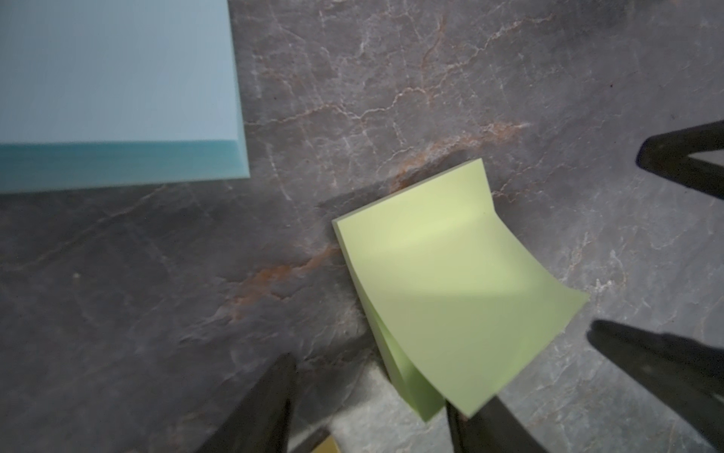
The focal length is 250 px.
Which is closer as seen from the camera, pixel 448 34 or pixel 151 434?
pixel 151 434

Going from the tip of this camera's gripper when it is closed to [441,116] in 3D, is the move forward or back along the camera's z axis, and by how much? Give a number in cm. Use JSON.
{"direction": "forward", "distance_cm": 3.1}

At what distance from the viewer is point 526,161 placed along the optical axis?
0.147m

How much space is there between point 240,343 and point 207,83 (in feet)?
0.266

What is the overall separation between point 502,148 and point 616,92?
12.2cm

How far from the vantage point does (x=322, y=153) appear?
10.5 cm

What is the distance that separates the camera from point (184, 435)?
8.7 centimetres

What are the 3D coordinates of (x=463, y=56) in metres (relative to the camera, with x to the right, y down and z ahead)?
(0.051, -0.081, 0.131)

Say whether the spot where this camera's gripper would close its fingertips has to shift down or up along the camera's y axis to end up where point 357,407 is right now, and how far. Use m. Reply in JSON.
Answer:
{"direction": "down", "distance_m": 0.023}

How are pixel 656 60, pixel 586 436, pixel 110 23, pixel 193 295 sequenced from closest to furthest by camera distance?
pixel 110 23 → pixel 193 295 → pixel 586 436 → pixel 656 60

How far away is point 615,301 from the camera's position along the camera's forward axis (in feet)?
0.582

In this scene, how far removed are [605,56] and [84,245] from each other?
0.295 meters

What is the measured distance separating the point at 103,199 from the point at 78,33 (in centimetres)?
4.2

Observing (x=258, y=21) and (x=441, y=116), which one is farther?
(x=441, y=116)

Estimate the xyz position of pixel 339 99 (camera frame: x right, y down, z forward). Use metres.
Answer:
(-0.011, -0.049, 0.108)

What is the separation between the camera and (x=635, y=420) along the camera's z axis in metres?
0.185

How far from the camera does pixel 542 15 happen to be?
153 millimetres

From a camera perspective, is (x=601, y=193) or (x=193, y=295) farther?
(x=601, y=193)

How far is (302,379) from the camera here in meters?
0.101

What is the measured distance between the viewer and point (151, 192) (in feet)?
0.276

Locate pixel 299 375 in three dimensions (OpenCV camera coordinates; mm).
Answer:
(-26, 56, 100)

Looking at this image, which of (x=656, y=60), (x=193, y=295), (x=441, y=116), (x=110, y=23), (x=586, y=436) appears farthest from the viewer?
(x=656, y=60)

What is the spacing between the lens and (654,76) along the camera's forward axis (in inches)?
7.85

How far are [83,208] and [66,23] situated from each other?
4.7 centimetres

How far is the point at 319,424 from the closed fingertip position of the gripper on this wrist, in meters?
0.033

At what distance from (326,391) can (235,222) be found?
73 mm

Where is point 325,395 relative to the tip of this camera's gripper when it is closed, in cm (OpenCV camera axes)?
(-1.6, 1.5, 0.9)
